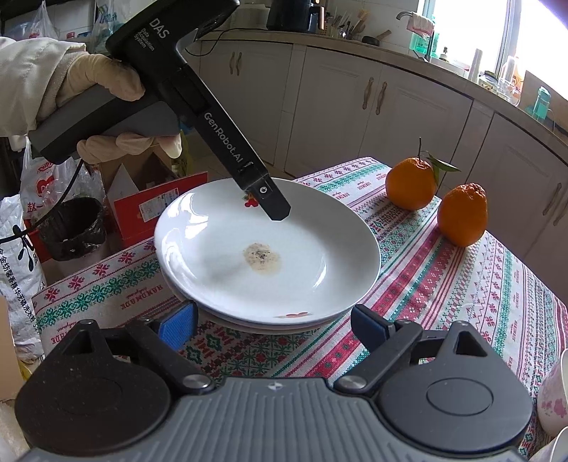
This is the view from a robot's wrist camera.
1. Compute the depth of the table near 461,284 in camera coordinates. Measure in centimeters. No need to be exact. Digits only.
27
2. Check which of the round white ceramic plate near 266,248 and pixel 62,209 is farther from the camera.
pixel 62,209
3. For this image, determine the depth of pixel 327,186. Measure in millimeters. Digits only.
372
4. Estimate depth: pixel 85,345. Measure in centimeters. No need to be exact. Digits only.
7
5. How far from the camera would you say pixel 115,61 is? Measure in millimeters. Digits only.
119
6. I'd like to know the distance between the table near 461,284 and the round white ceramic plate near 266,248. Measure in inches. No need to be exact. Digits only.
10
